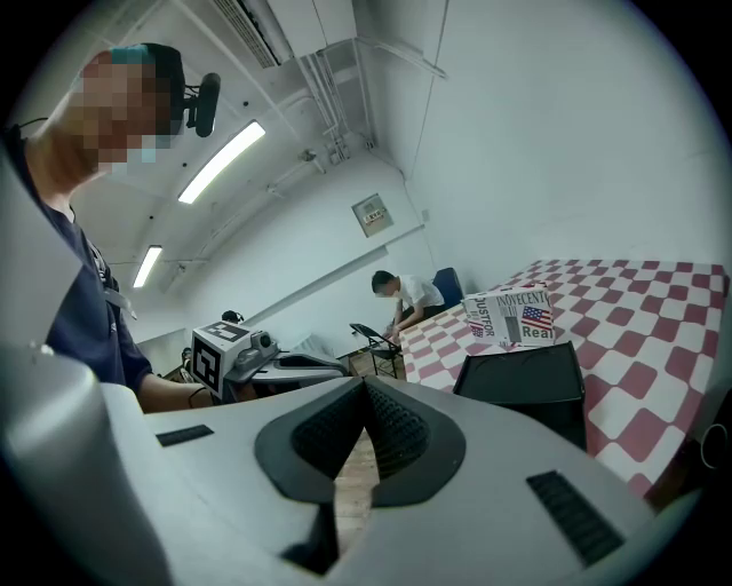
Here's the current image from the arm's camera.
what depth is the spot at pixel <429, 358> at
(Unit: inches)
Close to 23.4 inches.
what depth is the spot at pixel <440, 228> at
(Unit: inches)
Close to 84.2 inches.
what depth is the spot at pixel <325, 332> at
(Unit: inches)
Close to 113.2 inches.
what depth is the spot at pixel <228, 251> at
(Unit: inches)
Close to 110.4 inches.
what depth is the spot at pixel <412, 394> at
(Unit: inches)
Close to 3.4 inches.
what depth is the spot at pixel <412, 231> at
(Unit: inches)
Close to 100.7 inches.
